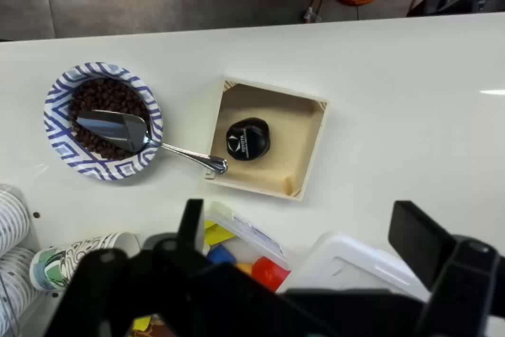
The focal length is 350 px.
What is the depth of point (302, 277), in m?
0.416
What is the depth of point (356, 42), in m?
0.447
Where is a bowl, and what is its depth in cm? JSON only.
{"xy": [100, 168], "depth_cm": 47.4}
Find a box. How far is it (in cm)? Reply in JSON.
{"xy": [273, 175], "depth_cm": 49.7}
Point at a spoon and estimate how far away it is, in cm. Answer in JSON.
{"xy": [121, 127], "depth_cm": 46.2}
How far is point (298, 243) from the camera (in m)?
0.531
